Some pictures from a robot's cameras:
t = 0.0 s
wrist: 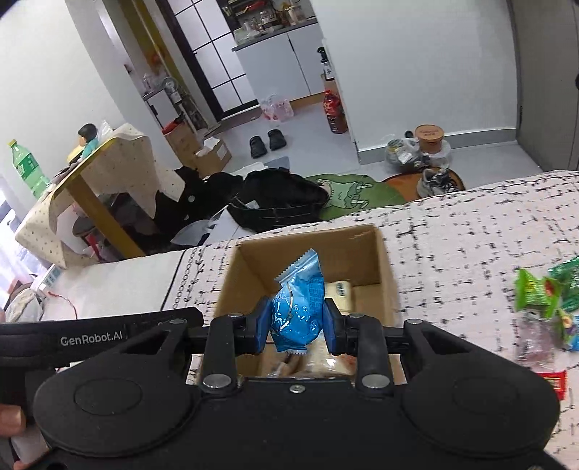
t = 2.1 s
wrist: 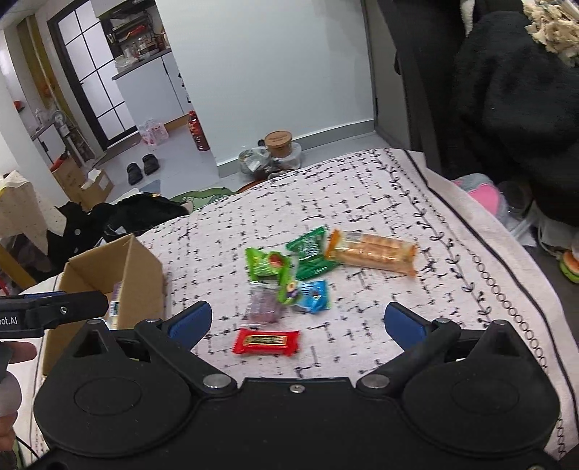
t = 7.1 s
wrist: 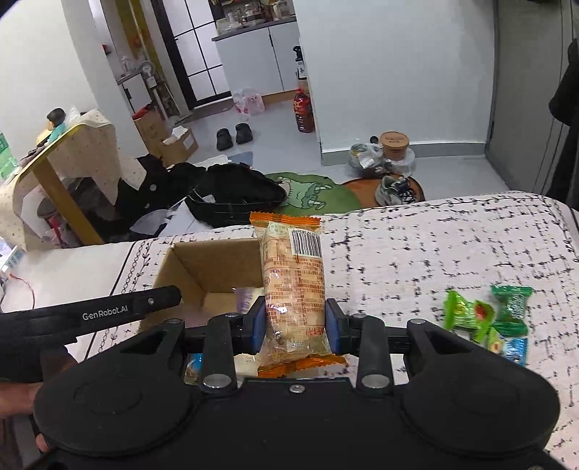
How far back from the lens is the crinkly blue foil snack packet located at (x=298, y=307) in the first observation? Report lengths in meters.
approx. 0.129 m
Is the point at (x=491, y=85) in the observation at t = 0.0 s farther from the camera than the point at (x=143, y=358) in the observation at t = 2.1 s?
yep
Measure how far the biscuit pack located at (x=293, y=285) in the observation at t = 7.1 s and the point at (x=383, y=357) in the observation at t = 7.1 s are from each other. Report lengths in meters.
approx. 0.074 m
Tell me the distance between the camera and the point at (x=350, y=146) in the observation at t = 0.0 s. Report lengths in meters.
approx. 1.466 m
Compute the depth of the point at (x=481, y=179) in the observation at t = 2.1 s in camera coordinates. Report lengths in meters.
approx. 0.293 m
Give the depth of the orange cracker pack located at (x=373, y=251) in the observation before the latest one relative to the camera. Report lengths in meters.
approx. 0.289 m
